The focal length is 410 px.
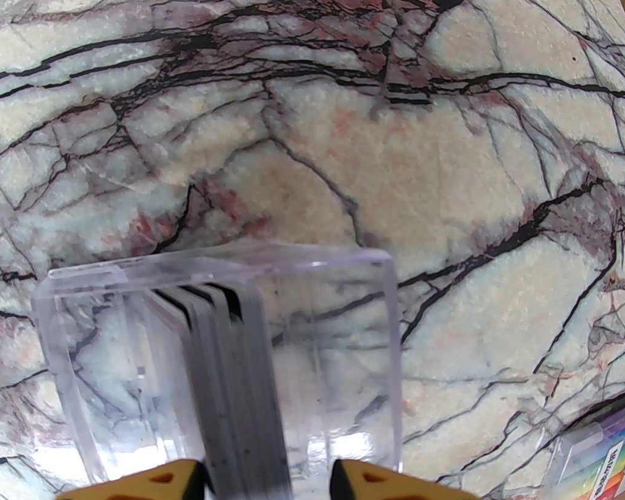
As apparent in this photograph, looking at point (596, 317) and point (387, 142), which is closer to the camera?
point (387, 142)

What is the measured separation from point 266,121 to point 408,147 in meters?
0.058

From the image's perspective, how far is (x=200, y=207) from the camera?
0.148m

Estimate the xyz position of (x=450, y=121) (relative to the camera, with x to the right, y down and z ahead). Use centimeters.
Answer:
(6.0, -5.5, 16.3)

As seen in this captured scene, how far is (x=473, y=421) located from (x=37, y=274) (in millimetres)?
210

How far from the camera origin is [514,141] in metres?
0.170

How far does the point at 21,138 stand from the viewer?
0.433ft

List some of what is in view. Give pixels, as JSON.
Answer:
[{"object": "rainbow-printed pack", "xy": [608, 463]}, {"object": "clear plastic box", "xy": [102, 353]}]

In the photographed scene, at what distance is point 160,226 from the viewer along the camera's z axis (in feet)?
0.480

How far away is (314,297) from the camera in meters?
0.158

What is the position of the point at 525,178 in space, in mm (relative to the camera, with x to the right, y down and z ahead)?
(102, -33, 173)

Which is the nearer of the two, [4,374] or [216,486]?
[216,486]

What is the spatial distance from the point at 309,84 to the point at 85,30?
0.099 metres

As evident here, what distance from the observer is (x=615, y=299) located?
0.632 feet

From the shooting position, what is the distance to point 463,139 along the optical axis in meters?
0.165

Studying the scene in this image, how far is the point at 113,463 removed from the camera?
0.149m

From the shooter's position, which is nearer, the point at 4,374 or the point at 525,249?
the point at 4,374

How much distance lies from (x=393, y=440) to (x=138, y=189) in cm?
15.4
